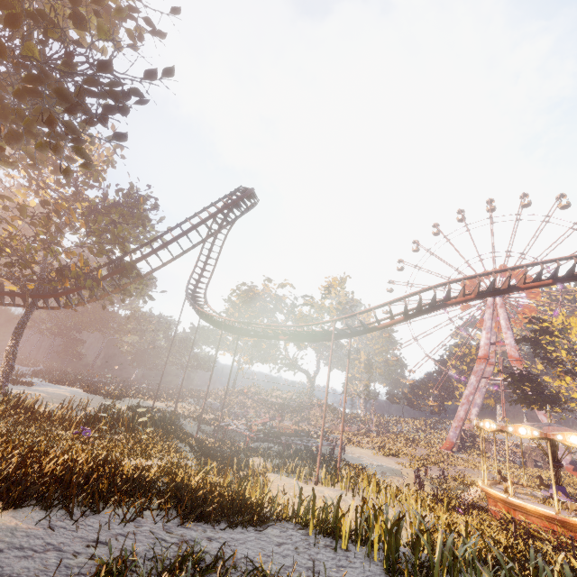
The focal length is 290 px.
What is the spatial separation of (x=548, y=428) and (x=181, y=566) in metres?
21.6

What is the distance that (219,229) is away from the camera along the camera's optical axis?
2431 centimetres

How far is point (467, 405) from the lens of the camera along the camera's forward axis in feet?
155

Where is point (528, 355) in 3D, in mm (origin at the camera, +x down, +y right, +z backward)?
(15482, 55382, -66500)

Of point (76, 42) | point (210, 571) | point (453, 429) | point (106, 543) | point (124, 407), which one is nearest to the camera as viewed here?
point (210, 571)

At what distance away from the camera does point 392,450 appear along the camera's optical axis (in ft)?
111

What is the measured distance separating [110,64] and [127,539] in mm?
8975

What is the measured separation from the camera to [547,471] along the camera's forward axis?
1524 inches

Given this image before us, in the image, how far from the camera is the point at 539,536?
45.6 ft

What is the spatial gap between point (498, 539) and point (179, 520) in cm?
1307

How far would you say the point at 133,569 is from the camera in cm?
371

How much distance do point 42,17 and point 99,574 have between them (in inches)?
385

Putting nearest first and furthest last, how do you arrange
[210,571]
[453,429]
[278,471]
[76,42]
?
[210,571], [76,42], [278,471], [453,429]

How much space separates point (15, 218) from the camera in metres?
19.1

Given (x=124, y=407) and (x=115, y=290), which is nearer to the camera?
(x=115, y=290)

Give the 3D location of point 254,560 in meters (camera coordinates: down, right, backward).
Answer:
(4.60, -0.57, -4.88)

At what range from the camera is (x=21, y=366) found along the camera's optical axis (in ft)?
187

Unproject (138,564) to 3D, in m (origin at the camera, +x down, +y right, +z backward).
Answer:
(3.68, -2.00, -3.84)

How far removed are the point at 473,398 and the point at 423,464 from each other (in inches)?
1034

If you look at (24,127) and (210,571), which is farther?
(24,127)

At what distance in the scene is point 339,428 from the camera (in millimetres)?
49562

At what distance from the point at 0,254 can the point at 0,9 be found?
1714cm

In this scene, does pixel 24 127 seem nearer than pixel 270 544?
No
